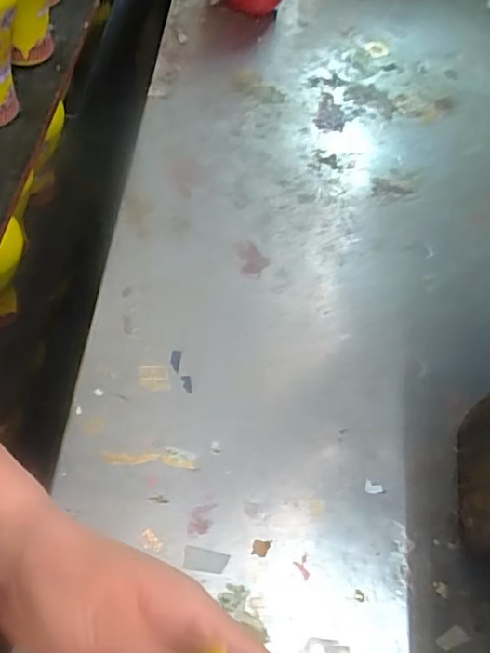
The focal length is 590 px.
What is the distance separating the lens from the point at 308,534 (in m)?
0.405

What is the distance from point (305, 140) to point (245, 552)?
0.427m

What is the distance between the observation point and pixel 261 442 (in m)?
0.438

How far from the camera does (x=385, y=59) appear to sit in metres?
0.758

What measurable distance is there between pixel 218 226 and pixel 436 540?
12.33 inches

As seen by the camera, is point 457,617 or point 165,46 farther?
point 165,46

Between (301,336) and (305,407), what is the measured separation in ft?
0.221

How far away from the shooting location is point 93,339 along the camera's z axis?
0.454 m

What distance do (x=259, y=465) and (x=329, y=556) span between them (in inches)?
3.01

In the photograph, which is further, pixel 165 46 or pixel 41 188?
pixel 41 188

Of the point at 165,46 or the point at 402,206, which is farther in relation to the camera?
the point at 165,46

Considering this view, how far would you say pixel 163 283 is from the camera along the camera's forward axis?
0.506 metres

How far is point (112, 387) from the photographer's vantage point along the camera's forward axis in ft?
1.416

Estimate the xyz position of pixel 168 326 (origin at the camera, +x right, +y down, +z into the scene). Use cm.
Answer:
(-6.4, 0.4, 47.7)

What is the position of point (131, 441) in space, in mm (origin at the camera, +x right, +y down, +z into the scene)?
(-83, 84, 410)

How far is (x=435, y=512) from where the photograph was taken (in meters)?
0.442

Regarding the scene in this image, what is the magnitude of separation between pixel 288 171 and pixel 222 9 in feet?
0.864

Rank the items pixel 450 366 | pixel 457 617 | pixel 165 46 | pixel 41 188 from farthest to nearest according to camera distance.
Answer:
pixel 41 188
pixel 165 46
pixel 450 366
pixel 457 617

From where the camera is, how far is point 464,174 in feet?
2.176

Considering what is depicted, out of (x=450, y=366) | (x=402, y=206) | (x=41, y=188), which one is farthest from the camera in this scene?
(x=41, y=188)

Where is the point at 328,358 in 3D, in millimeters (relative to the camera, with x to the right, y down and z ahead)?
(62, 30, 496)

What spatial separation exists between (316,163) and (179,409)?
31.5cm

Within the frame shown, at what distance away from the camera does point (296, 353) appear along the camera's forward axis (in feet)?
1.613
